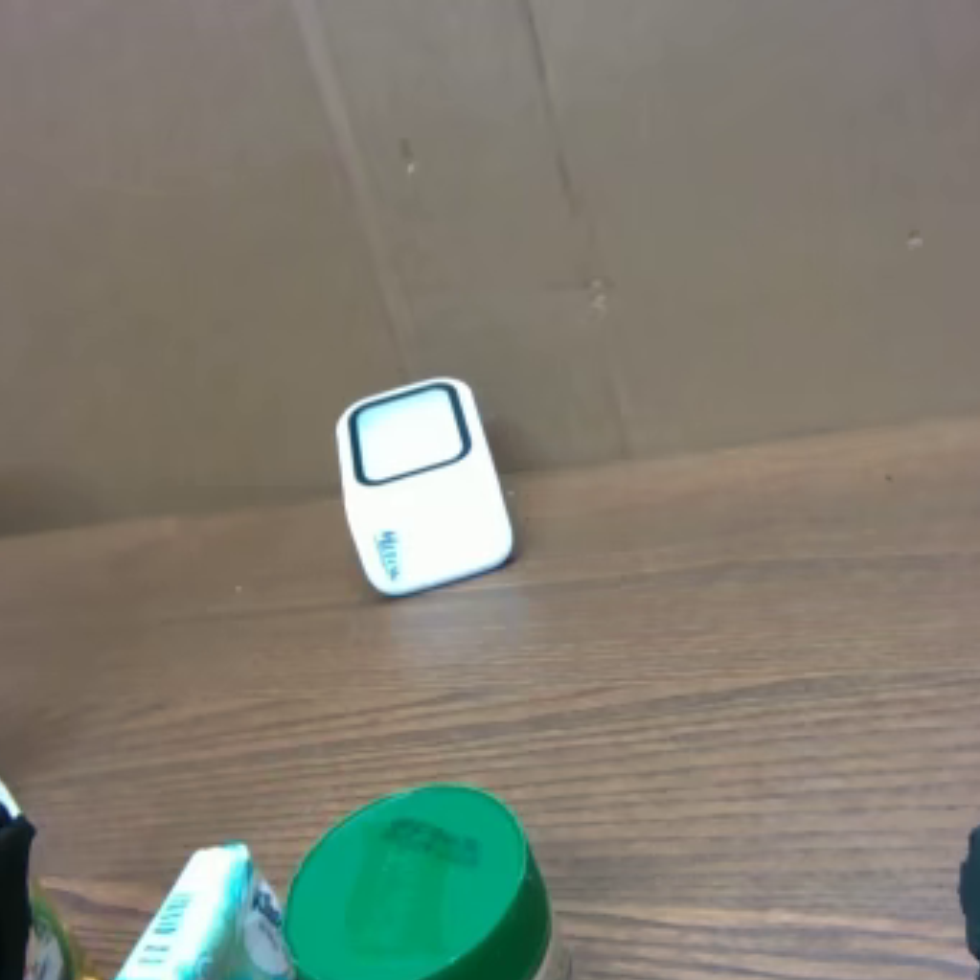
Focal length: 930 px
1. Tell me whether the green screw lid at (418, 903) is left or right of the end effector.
left
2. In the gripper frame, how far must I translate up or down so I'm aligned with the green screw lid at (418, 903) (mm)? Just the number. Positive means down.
112
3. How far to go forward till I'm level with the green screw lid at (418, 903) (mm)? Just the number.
97
